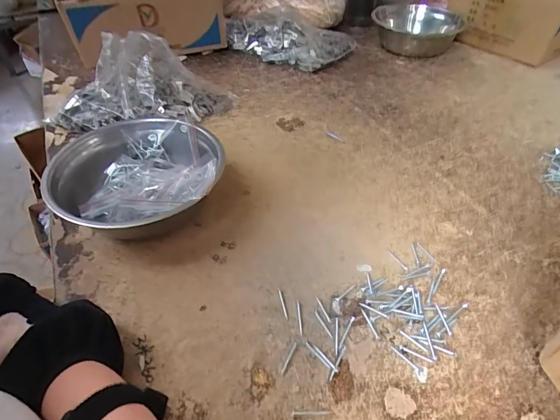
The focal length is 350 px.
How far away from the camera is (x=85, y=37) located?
29.88 inches

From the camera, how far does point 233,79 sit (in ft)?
2.402

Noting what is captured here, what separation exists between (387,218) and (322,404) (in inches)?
9.59

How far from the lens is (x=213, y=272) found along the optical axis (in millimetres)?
394

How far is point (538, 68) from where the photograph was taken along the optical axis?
29.72 inches

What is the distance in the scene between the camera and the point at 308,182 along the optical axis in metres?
0.505

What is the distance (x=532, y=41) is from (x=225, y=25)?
2.128 feet

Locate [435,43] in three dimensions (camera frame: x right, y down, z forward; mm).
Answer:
(358, -384, 805)

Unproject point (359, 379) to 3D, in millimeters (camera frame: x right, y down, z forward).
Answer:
(71, 152, 314)

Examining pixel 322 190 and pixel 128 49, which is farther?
pixel 128 49

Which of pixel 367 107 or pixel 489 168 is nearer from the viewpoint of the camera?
pixel 489 168

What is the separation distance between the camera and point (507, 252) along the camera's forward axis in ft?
1.363

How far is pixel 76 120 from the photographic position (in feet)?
1.882

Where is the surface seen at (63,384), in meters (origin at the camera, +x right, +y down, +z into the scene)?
(-0.148, 0.120, 0.242)

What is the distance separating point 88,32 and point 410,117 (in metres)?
0.691

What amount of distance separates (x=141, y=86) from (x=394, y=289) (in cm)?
48.5

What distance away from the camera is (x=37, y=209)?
1.423 meters

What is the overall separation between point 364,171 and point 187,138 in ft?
0.846

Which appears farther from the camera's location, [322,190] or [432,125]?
[432,125]

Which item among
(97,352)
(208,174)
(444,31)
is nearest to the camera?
(97,352)

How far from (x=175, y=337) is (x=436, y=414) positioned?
0.243 metres

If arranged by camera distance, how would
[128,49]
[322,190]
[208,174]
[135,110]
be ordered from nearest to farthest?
1. [208,174]
2. [322,190]
3. [135,110]
4. [128,49]

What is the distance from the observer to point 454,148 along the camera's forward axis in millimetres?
566
